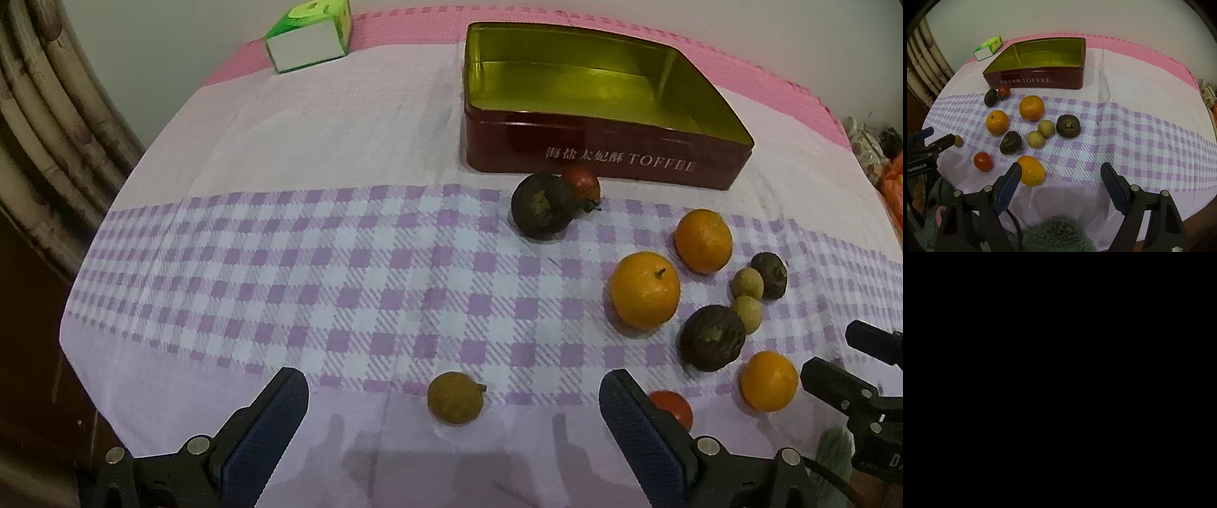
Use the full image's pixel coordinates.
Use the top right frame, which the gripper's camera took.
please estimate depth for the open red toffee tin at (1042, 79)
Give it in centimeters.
~21.3 cm
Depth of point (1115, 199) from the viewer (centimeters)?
~7.3 cm
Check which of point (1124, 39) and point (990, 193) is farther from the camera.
point (1124, 39)
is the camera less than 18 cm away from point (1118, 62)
no
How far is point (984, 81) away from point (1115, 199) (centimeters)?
~40.6 cm
